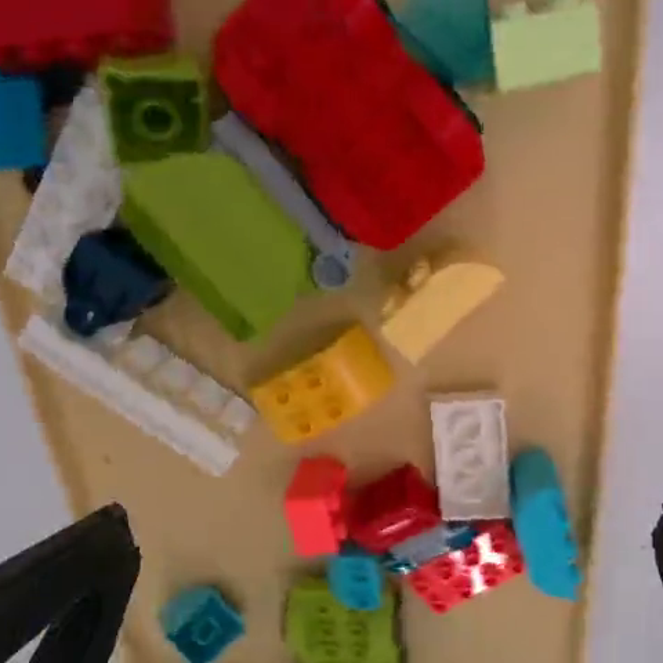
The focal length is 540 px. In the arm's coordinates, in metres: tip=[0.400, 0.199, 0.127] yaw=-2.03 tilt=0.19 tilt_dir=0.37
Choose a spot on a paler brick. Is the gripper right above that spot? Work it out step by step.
Paler brick: at (441, 305)
Where the gripper would land: (438, 330)
Offset right in the image: about 0.000 m
Offset up in the image: about 0.010 m
Image right, in the arm's axes = (cos(yaw), sin(yaw)) = (cos(-2.03), sin(-2.03)) = (-0.443, -0.896)
Image up, in the arm's axes = (-sin(yaw), cos(yaw)) = (0.896, -0.443)
Move = offset right * image right + offset up * image up = 0.000 * (-0.443, -0.896) + 0.010 * (0.896, -0.443) = (0.009, -0.004) m
New position = tip + move = (0.400, 0.199) + (0.009, -0.004) = (0.409, 0.195) m
Distance to move = sqrt(0.009^2 + (-0.004)^2) = 0.010 m
Lined up (within 0.02 m)? 0.010 < 0.02, so yes
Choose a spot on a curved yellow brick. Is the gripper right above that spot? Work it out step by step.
Curved yellow brick: at (321, 387)
Where the gripper would land: (438, 330)
Offset right in the image: about -0.050 m
Offset up in the image: about -0.030 m
Image right, in the arm's axes = (cos(yaw), sin(yaw)) = (cos(-2.03), sin(-2.03)) = (-0.443, -0.896)
Image up, in the arm's axes = (-sin(yaw), cos(yaw)) = (0.896, -0.443)
Move = offset right * image right + offset up * image up = -0.050 * (-0.443, -0.896) + (-0.030) * (0.896, -0.443) = (-0.005, 0.058) m
New position = tip + move = (0.400, 0.199) + (-0.005, 0.058) = (0.395, 0.257) m
Distance to move = sqrt((-0.005)^2 + 0.058^2) = 0.058 m
Lined up (within 0.02 m)? 0.058 >= 0.02, so no
